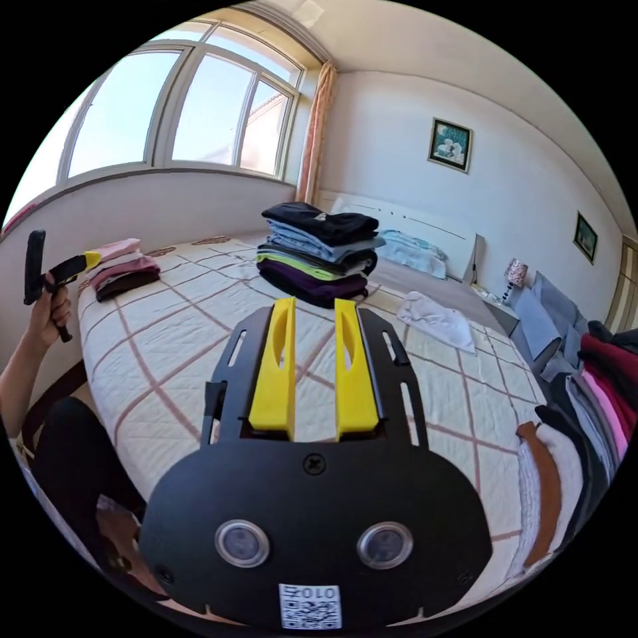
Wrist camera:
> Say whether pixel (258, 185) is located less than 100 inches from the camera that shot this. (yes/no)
yes
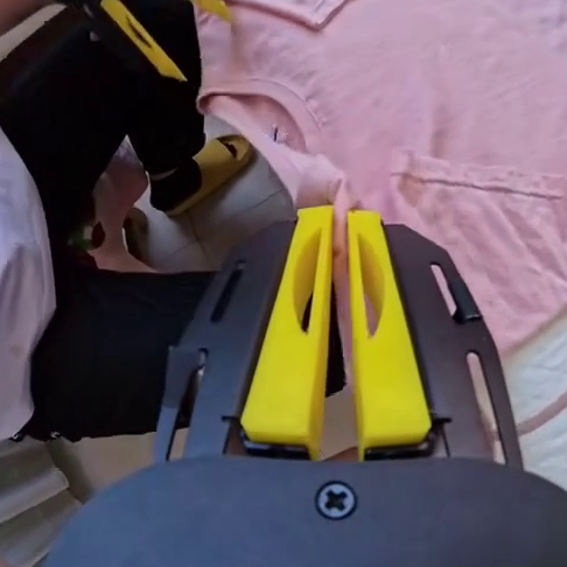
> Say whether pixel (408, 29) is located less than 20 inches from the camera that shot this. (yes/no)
yes
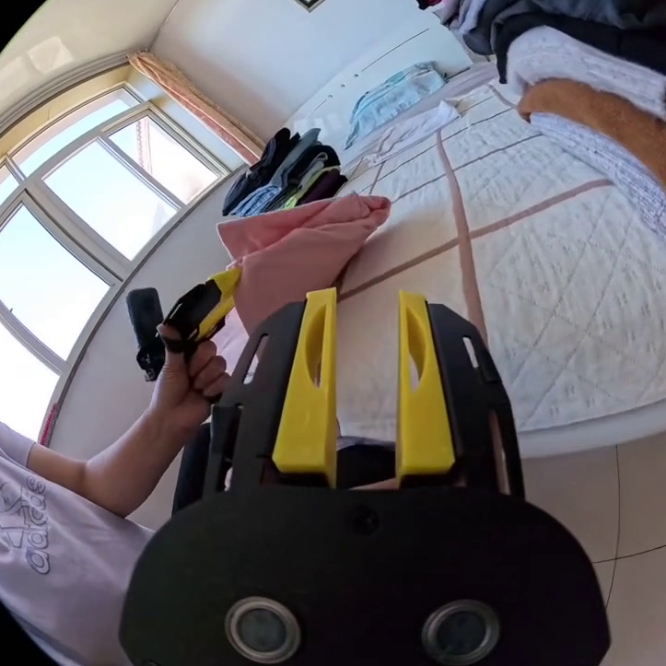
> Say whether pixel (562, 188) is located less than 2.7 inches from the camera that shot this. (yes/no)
no
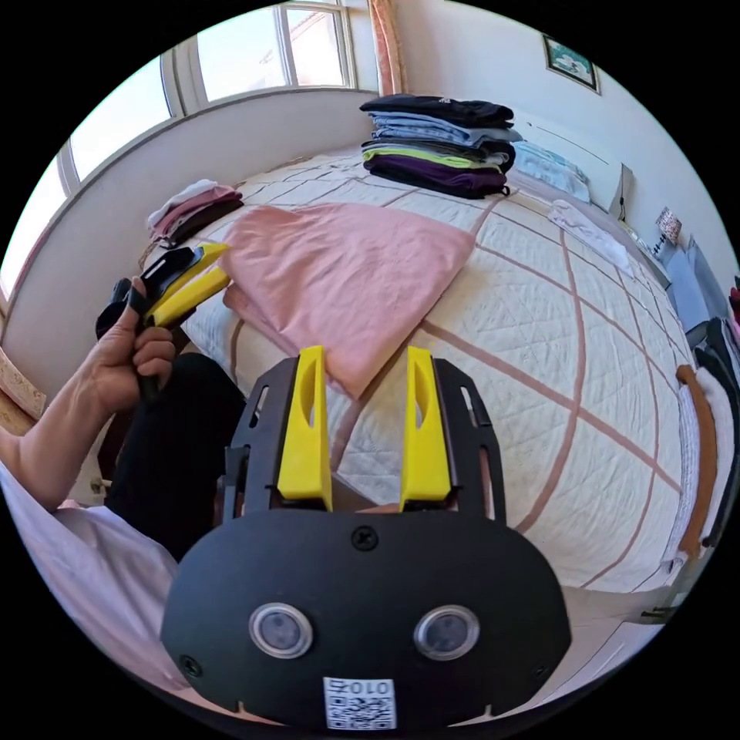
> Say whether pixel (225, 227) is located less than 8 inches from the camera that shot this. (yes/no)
no
